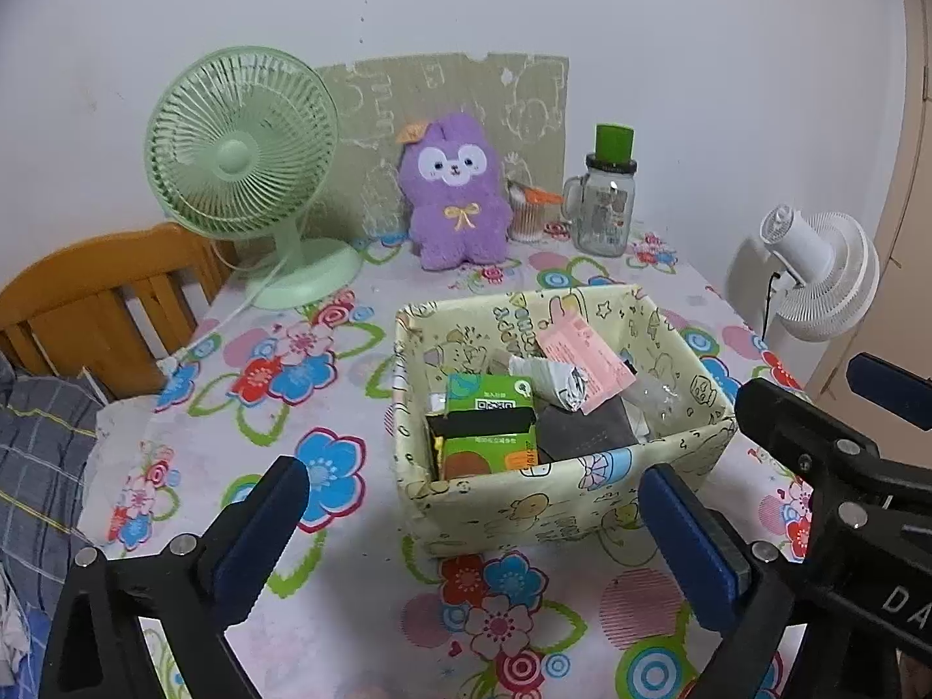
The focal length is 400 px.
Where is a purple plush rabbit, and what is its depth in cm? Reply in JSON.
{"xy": [455, 194], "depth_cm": 48.8}
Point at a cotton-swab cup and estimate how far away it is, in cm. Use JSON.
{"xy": [527, 213], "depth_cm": 55.8}
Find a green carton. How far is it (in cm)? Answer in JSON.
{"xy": [486, 425], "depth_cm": 22.6}
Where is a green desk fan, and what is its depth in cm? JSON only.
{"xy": [245, 164], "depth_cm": 31.7}
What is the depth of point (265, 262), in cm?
52.7
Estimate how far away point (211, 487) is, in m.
0.27
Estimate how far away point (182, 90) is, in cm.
25.3
